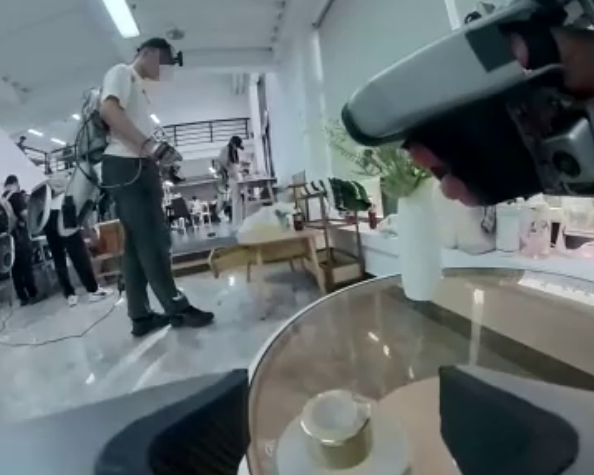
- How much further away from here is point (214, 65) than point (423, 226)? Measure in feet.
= 9.2
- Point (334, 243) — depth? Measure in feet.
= 7.5
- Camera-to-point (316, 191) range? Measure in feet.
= 5.4
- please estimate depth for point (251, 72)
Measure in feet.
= 11.3
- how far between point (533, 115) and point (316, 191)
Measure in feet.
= 5.1
